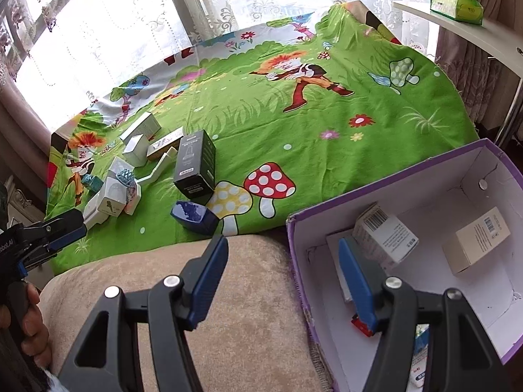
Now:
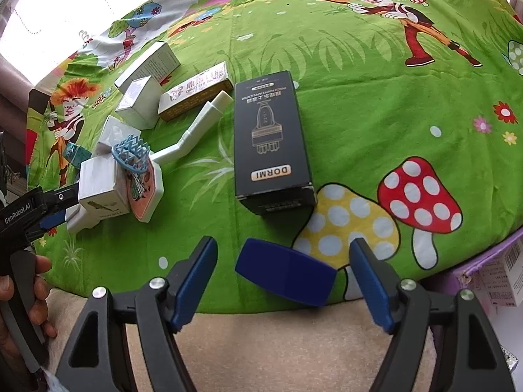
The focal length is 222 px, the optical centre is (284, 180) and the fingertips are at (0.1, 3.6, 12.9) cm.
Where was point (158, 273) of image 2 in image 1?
[139, 237]
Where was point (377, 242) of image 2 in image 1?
[240, 205]
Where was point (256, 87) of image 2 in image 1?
[189, 139]
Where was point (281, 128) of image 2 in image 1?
[194, 154]
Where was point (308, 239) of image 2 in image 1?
[208, 207]
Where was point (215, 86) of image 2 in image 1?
[176, 140]
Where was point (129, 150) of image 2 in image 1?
[124, 176]
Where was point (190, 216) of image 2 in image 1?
[158, 205]
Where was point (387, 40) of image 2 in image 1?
[278, 98]
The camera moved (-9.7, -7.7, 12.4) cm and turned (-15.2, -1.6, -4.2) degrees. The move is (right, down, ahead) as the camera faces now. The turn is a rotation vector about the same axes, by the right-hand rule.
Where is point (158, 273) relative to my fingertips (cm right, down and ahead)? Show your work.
Same point in image 1: (139, 237)
Lens distortion: noticeable, but triangulation still works here
Corrected for the turn = (139, 237) rotated by (15.2, 1.6, 4.2) degrees = (150, 166)
Shift in y = 166 - 273 = -107 px
Pixels from centre = 166 - 180 = -14 px
Depth = (focal length × move down - pixels from centre × move ahead) / shift = (222 × (-7.7) - (-14) × 12.4) / (-107) = (-1709.4 - (-173.6)) / (-107) = -1535.8 / (-107) = 14.4 cm
Right of the camera ≈ -10.0 cm
Down from the camera ≈ 7.4 cm
From the fingertips = (right, down, depth) - fingertips = (-10.0, 7.4, 14.4) - (0.1, 3.6, 12.9) = (-10.1, 3.8, 1.5) cm
Is that point where the fingertips would close? no
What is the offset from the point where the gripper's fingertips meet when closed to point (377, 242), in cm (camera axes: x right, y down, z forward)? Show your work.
Same point in image 1: (240, 205)
Lens distortion: too large to triangulate
Depth ≈ 11.9 cm
Right of the camera ≈ 5.5 cm
Down from the camera ≈ 3.7 cm
From the fingertips = (right, down, depth) - fingertips = (5.5, 3.7, 11.9) - (0.1, 3.6, 12.9) = (5.4, 0.1, -1.0) cm
Is that point where the fingertips would close? no
